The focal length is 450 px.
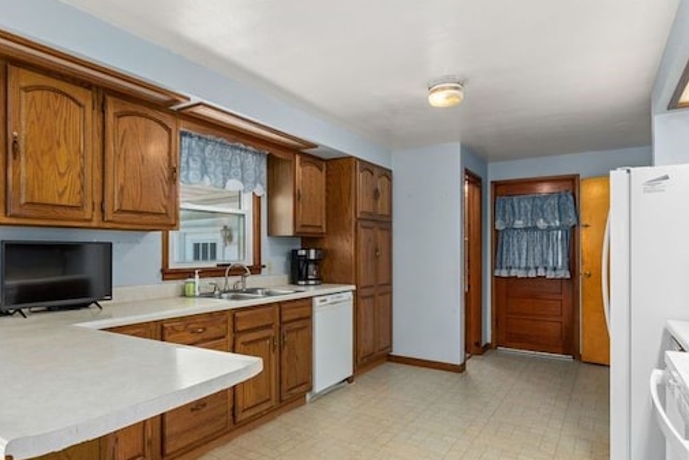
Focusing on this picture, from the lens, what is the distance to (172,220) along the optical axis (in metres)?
2.72

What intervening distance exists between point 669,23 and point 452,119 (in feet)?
5.64

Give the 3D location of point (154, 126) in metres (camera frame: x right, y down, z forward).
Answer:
(-1.13, -0.61, 2.62)

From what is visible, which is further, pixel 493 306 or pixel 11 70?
pixel 493 306

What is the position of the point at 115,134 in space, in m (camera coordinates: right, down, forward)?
(-1.26, -0.52, 2.39)

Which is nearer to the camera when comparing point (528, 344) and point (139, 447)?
point (139, 447)

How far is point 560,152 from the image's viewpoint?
524 cm

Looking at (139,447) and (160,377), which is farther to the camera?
(139,447)

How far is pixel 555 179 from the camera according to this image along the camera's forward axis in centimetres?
542

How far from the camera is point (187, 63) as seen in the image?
2.61 meters

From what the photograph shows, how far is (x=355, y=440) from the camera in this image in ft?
9.45

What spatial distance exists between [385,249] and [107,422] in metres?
4.11

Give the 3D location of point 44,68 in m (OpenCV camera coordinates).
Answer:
(-1.42, -0.76, 2.05)

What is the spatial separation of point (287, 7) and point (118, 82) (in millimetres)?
954

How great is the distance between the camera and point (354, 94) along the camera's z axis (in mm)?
3318

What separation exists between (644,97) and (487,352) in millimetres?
3274

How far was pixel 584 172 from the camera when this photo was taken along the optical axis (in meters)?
5.26

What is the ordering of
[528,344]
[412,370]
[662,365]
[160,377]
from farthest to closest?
1. [528,344]
2. [412,370]
3. [662,365]
4. [160,377]

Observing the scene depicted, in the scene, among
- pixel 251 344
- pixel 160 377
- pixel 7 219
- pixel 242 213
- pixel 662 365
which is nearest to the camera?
pixel 160 377

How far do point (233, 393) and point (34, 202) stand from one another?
63.6 inches

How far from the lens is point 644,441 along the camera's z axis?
2274 millimetres

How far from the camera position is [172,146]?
8.95ft

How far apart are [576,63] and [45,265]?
3224 mm
